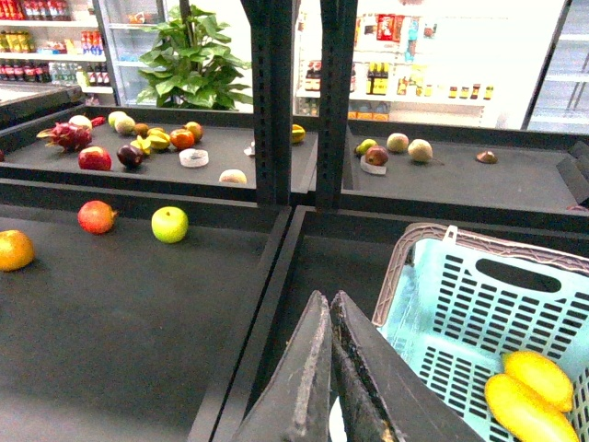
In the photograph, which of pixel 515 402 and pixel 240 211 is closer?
pixel 515 402

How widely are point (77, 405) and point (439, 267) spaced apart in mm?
566

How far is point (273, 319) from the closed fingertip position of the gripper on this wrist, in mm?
523

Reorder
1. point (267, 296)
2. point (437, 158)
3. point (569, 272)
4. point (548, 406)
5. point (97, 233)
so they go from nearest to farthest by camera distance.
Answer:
1. point (569, 272)
2. point (548, 406)
3. point (267, 296)
4. point (97, 233)
5. point (437, 158)

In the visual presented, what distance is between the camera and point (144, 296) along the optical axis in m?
0.719

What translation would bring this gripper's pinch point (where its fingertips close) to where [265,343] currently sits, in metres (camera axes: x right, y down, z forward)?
(-0.052, 0.155, 0.451)

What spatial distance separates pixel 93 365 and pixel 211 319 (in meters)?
0.198

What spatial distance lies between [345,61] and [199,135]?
92.0cm

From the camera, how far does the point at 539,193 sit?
116.5 centimetres

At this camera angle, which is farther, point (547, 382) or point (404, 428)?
point (547, 382)

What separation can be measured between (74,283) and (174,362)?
1.072 ft

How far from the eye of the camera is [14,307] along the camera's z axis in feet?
2.267

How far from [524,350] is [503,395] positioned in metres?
0.104

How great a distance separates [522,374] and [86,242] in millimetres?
916

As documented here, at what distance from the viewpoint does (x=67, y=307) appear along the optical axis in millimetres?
693

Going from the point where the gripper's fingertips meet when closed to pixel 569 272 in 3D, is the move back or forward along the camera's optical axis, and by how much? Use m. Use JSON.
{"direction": "forward", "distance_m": 0.237}

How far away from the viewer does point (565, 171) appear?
1.304 m

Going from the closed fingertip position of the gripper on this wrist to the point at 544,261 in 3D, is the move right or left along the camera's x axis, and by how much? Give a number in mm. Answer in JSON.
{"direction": "right", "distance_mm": 224}

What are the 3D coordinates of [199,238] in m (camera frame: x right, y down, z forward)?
(-0.232, 0.030, 0.900)

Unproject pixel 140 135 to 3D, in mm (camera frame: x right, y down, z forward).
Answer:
(-641, -376, 1526)

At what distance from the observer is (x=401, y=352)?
506 millimetres

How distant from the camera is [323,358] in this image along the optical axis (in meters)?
0.072

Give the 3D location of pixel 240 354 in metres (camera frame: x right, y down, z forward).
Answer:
(-0.077, 0.188, 0.534)

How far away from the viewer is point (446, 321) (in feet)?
1.952

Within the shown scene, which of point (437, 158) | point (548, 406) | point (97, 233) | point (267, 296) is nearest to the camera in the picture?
point (548, 406)

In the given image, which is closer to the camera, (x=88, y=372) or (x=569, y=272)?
(x=569, y=272)

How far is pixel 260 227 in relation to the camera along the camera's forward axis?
916mm
